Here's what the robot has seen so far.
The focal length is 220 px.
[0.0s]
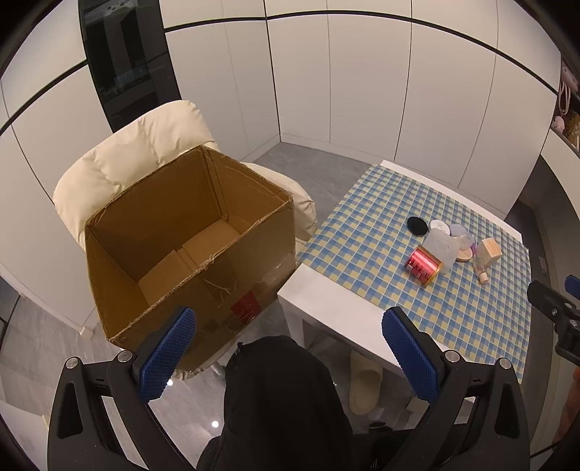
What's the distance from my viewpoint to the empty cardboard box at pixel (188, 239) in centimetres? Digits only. 52.4
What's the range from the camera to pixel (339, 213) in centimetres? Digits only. 49.5
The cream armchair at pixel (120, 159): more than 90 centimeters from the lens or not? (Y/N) N
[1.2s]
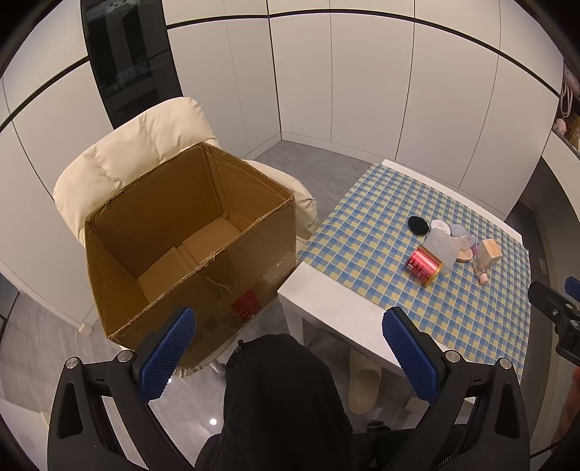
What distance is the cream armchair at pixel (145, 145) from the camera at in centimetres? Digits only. 48.8
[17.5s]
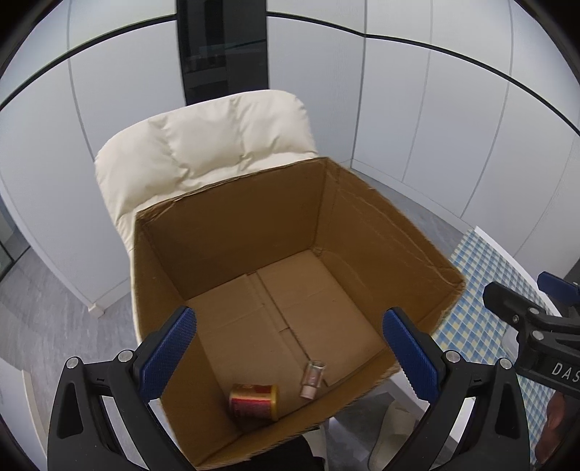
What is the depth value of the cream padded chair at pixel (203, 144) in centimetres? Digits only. 42.5
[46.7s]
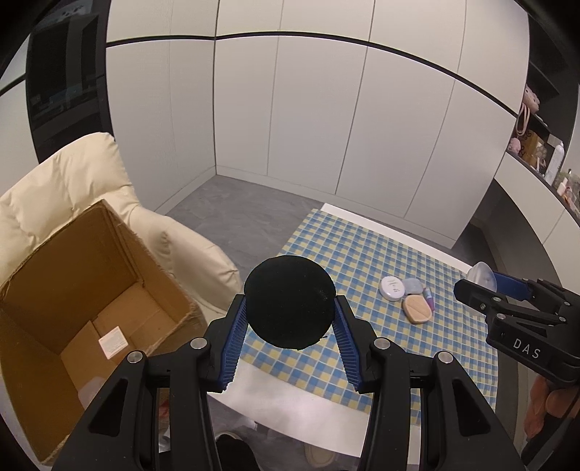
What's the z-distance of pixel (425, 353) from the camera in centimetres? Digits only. 32.2
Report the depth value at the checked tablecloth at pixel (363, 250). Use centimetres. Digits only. 49.9
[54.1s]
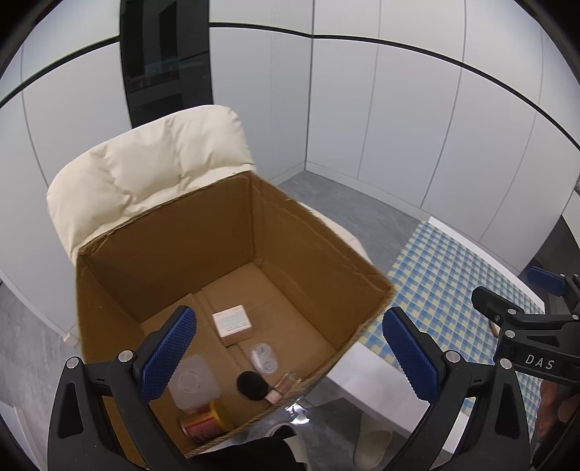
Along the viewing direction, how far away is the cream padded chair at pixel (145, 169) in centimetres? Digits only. 39.9
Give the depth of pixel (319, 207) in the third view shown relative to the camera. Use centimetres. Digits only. 39.7
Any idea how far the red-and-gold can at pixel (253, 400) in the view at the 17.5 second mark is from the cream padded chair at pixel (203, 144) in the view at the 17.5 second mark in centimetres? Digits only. 48.2
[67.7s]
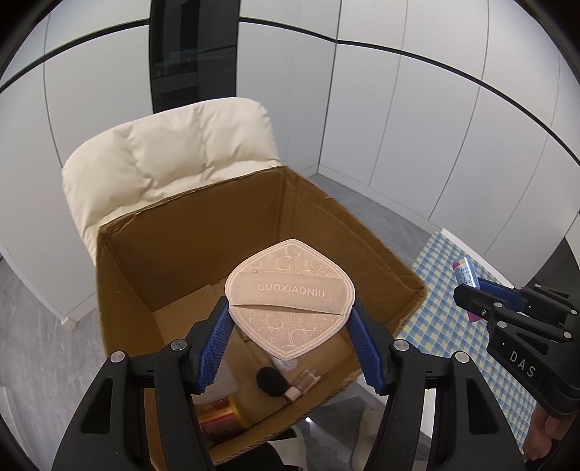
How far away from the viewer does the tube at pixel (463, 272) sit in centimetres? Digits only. 14.1
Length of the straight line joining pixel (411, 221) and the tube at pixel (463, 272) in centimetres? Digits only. 137.5
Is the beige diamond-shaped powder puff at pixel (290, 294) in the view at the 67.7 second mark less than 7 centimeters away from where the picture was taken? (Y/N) N
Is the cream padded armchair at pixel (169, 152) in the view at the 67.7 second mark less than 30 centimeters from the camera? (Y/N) N
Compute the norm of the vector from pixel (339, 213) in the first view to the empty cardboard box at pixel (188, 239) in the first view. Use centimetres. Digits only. 37.4
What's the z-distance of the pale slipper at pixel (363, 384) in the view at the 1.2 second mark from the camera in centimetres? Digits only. 60.0
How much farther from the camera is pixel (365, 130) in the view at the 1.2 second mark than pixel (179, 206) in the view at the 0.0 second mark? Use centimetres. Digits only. 77.6
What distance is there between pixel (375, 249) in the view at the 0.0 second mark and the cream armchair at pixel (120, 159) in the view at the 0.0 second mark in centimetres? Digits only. 68.6
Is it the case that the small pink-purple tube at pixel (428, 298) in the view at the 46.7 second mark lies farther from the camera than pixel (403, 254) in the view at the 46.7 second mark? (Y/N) N
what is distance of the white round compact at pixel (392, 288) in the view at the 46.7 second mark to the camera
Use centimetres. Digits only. 40.8
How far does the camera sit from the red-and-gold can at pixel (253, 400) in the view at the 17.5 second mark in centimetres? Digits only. 23.3
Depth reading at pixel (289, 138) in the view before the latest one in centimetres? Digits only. 131.8
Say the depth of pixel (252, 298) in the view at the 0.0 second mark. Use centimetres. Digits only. 35.0
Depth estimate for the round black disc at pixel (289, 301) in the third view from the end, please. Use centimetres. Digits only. 11.7
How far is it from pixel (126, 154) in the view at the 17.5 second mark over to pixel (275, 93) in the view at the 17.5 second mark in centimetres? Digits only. 37.0
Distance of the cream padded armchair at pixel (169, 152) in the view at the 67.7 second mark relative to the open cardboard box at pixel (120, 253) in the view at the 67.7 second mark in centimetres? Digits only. 26.9
